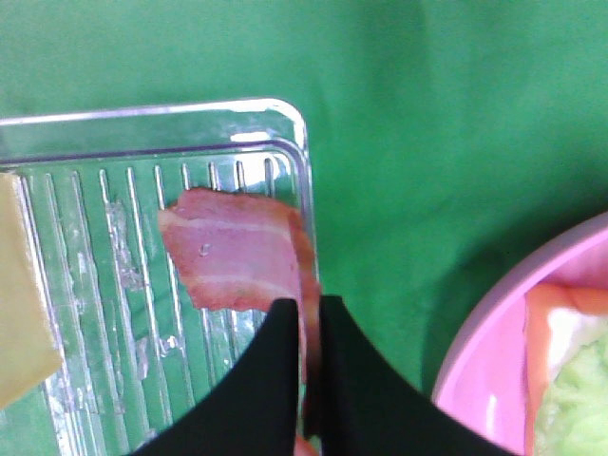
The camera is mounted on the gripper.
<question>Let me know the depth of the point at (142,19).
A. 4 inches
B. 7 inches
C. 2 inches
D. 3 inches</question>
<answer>B.</answer>
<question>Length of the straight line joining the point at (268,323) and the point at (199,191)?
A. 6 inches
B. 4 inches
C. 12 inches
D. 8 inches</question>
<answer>B.</answer>
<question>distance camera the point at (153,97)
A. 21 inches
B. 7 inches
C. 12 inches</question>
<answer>B.</answer>
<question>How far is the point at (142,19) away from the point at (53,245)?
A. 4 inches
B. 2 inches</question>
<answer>A.</answer>
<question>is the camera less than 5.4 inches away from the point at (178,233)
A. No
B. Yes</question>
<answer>A.</answer>
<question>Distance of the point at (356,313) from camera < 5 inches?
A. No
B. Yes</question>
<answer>A.</answer>
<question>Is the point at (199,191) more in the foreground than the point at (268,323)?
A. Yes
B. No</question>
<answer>B.</answer>
